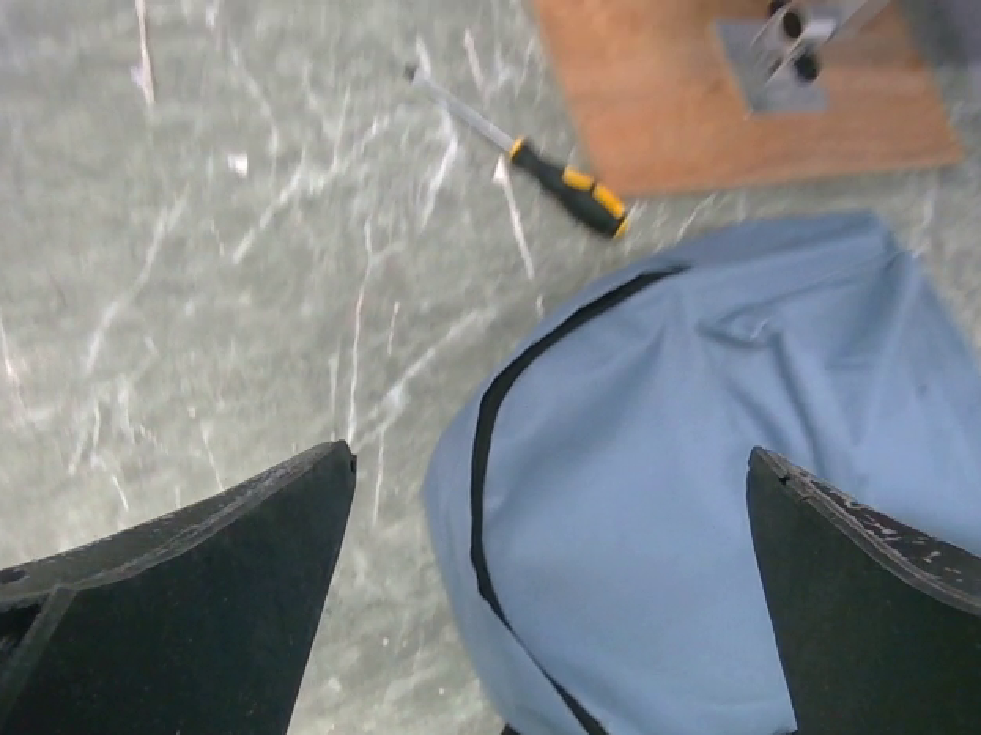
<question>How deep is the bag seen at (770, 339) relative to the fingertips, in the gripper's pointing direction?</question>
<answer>19.9 centimeters ahead.</answer>
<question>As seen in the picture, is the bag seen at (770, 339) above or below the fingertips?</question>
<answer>In the picture, the bag seen at (770, 339) is above the fingertips.</answer>
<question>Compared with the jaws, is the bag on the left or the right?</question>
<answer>I'd say right.</answer>
